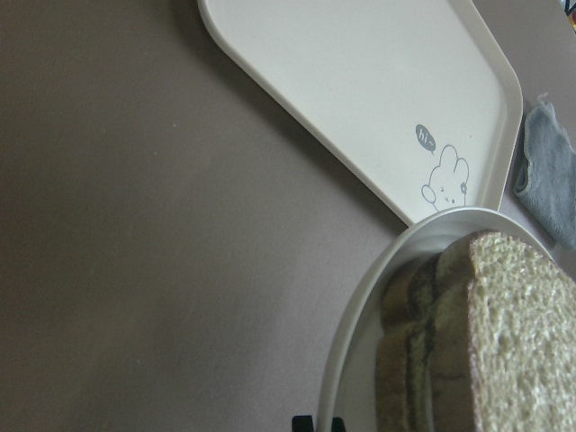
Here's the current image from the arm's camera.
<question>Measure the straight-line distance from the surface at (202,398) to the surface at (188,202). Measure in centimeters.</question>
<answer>10.0 centimeters</answer>
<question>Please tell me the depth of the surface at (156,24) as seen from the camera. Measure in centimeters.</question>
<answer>21.4 centimeters</answer>
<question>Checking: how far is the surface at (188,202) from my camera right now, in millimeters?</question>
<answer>218 millimeters</answer>
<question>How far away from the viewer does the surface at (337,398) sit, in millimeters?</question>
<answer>168 millimeters</answer>
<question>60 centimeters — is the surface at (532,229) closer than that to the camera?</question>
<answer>Yes</answer>
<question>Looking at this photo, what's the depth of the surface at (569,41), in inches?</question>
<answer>21.5 inches</answer>
